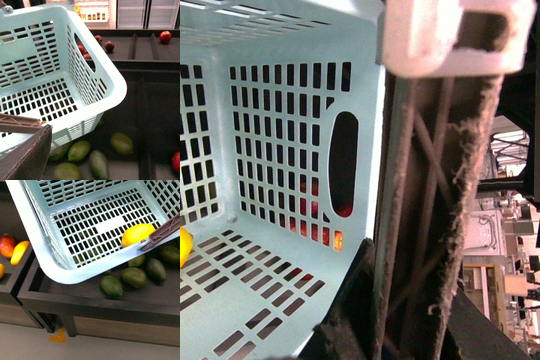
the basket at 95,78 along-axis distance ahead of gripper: 19.6 centimetres
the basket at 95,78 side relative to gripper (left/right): left
